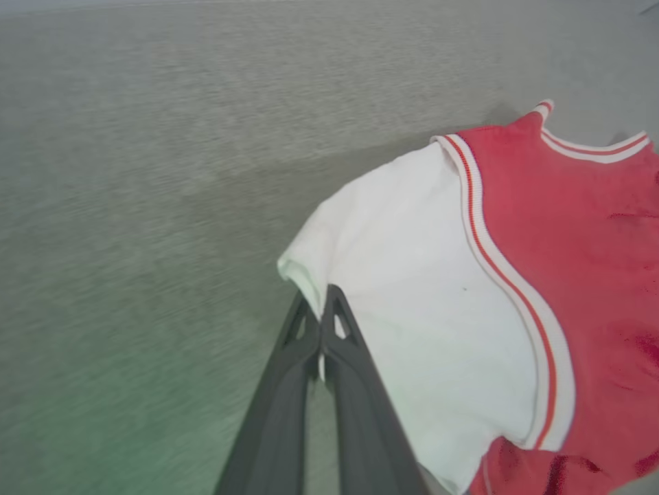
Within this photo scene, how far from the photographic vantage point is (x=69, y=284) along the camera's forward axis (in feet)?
0.36

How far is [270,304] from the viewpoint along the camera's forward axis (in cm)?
13.5

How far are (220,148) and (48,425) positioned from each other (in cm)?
11.7

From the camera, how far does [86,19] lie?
0.14 metres

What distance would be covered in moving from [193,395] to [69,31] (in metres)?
0.16

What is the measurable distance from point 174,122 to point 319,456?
15.0cm

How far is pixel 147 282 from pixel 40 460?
62 millimetres

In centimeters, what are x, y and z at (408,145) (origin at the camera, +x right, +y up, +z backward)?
(4.5, 5.8, -19.4)

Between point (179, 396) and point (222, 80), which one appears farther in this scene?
point (222, 80)

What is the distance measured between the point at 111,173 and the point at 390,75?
162mm

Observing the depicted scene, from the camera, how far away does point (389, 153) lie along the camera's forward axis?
18.6cm

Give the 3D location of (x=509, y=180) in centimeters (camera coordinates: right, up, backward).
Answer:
(11.5, 4.3, -21.6)

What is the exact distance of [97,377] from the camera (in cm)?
10.6

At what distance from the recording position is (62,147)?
122mm

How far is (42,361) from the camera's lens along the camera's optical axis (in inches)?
3.98

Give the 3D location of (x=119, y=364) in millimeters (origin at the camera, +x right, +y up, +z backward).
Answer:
(-71, -39, -109)

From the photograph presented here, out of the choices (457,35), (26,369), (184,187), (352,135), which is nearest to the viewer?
(26,369)

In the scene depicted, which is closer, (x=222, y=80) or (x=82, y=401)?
(x=82, y=401)

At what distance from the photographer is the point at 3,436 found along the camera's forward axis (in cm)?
9.2

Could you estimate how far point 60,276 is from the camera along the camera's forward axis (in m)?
0.11

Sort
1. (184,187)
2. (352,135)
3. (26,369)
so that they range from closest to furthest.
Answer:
(26,369) → (184,187) → (352,135)

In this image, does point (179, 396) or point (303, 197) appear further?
point (303, 197)

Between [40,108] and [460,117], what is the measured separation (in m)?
0.22
